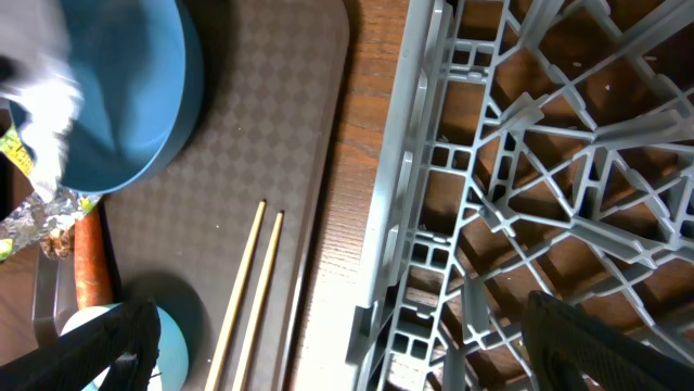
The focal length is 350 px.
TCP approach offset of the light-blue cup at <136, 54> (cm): 27
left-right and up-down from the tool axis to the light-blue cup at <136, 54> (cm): 19 left / 5 up
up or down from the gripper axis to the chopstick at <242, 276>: down
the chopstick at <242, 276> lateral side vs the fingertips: left
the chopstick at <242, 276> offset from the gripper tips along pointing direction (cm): 17
